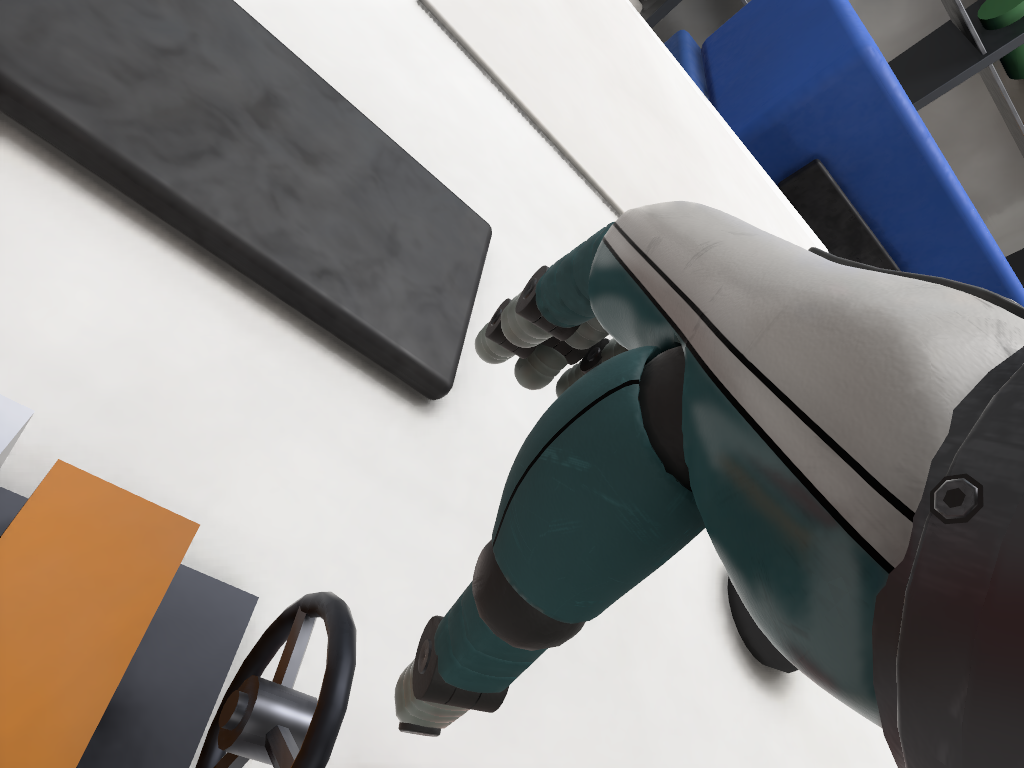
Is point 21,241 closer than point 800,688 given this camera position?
Yes

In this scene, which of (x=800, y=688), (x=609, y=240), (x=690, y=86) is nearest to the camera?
(x=609, y=240)

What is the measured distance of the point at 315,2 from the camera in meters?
0.510

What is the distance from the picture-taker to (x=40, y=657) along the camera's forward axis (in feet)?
0.541

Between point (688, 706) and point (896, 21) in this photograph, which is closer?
point (688, 706)

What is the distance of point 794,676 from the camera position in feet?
1.912

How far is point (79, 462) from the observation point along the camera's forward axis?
25.7cm

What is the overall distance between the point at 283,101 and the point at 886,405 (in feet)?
1.385

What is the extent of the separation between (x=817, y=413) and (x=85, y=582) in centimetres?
19.5

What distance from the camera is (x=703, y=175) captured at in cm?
106.4

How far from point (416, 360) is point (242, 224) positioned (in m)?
0.119

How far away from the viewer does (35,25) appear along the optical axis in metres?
0.302

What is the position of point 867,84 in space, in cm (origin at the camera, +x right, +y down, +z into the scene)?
(86.7, -73.0, 156.9)

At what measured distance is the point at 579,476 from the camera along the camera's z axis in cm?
9.3

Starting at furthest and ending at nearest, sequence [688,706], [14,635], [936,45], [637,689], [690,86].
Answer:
[936,45]
[690,86]
[688,706]
[637,689]
[14,635]

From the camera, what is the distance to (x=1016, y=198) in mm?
4316

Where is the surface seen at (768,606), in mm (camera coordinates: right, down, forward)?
(28, 24, 70)

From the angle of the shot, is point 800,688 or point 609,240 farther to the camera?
point 800,688

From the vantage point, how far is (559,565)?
0.326ft

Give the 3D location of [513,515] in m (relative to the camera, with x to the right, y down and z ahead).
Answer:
(0.000, 0.021, 0.104)

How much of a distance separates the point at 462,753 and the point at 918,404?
32.4 cm

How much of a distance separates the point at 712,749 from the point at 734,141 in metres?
1.224

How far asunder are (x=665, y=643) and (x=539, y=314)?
1.234 feet
